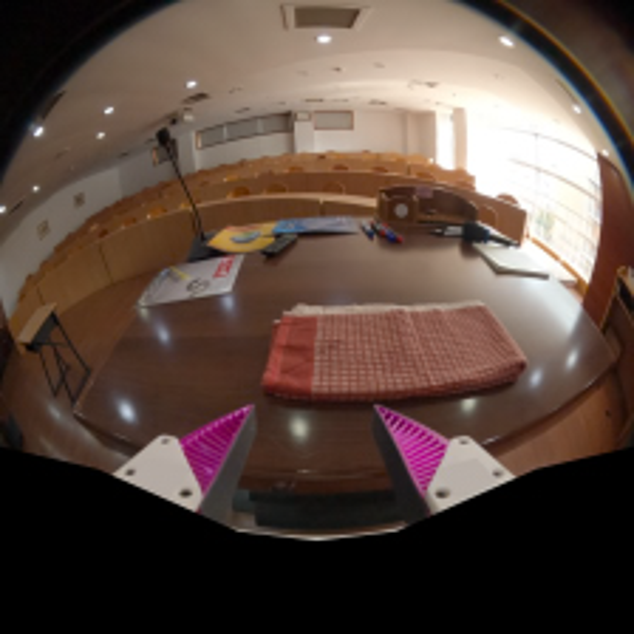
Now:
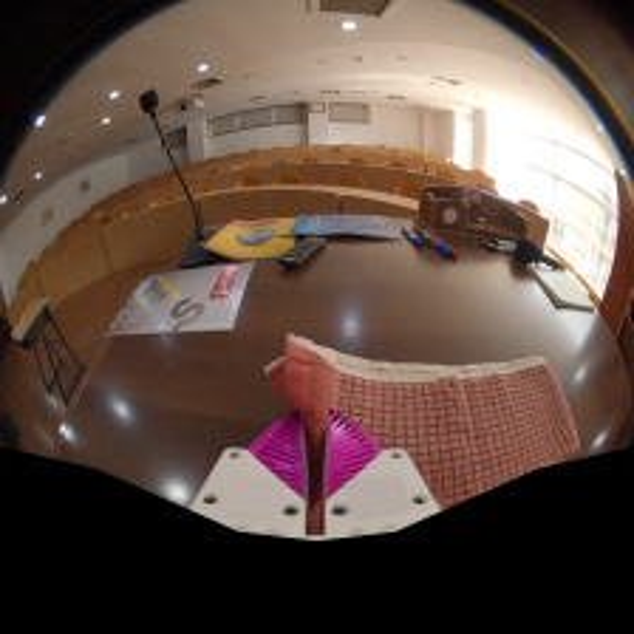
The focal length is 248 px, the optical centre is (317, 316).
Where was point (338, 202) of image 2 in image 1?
[320, 207]
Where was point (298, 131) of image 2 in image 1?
[285, 140]
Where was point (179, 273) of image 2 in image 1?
[188, 264]
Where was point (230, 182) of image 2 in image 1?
[221, 193]
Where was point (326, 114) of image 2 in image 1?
[312, 122]
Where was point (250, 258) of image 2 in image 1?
[241, 252]
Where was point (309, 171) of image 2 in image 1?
[295, 179]
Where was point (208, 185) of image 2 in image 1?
[200, 196]
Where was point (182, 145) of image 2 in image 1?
[173, 158]
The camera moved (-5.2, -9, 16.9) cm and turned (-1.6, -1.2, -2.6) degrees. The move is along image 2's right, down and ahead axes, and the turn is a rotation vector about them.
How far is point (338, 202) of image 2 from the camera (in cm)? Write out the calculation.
Match in image 1: (320, 207)
Lens distortion: too large to triangulate
Estimated depth ≈ 182.0 cm
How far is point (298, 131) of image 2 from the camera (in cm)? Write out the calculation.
Match in image 1: (285, 140)
Lens distortion: too large to triangulate
Estimated depth ≈ 539.3 cm
